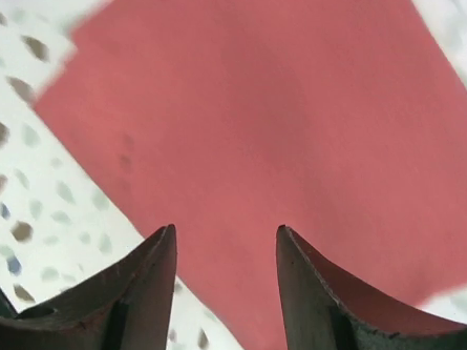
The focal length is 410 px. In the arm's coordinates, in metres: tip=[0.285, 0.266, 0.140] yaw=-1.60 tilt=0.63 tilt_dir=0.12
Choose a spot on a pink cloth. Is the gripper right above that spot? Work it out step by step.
Pink cloth: pixel (266, 86)
Where the gripper would land: (246, 166)
Gap right in the picture ≈ 0.012 m
Gap up in the picture ≈ 0.049 m
Picture right, in the arm's axes = (cos(yaw), sin(yaw)) = (cos(-1.60), sin(-1.60)) = (-0.029, -1.000)
Picture up, in the arm's axes = (-sin(yaw), cos(yaw)) = (1.000, -0.029)
Move = gap right × picture right + gap up × picture up = 0.012 × (-0.029, -1.000) + 0.049 × (1.000, -0.029) = (0.049, -0.013) m
Goal = tip + move = (0.285, 0.266) + (0.049, -0.013) = (0.334, 0.253) m
Distance to move = √(0.049² + (-0.013)²) = 0.051 m
Lined up (within 0.02 m)? 0.051 ≥ 0.02, so no
